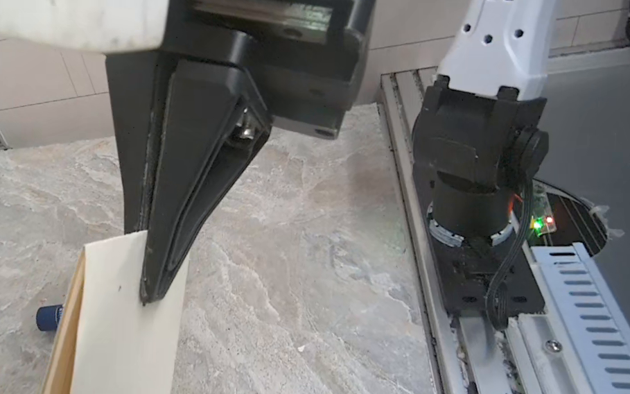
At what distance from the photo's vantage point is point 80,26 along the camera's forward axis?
2.52 inches

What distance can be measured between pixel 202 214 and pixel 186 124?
4.5 cm

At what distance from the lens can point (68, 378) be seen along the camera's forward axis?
11.8 cm

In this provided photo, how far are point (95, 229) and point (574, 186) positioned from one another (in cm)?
53.3

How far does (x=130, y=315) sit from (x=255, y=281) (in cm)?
35.4

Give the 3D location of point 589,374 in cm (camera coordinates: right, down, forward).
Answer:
(18.8, 12.3, 42.6)

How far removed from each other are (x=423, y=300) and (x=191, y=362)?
0.730 feet

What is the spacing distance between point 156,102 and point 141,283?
59mm

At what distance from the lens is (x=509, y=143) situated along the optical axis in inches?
16.92

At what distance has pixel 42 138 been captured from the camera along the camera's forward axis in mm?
814

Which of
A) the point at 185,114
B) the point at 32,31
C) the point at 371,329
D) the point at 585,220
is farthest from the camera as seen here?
the point at 585,220

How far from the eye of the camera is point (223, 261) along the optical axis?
52.2cm

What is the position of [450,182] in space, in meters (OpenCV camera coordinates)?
(0.111, -0.011, 0.484)

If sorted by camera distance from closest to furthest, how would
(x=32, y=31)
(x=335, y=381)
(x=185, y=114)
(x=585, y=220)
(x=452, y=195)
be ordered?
(x=32, y=31), (x=185, y=114), (x=335, y=381), (x=452, y=195), (x=585, y=220)

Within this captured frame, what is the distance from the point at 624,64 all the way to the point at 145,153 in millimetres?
725

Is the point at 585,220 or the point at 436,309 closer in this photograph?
the point at 436,309

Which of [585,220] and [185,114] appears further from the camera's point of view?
[585,220]

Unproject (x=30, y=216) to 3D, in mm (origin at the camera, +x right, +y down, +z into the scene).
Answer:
(-415, 28, 599)

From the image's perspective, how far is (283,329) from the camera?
45.7cm

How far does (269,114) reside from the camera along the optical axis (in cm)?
17.6

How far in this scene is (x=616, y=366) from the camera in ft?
1.414

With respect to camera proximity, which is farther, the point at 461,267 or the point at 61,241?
the point at 61,241

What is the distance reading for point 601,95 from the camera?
685 mm
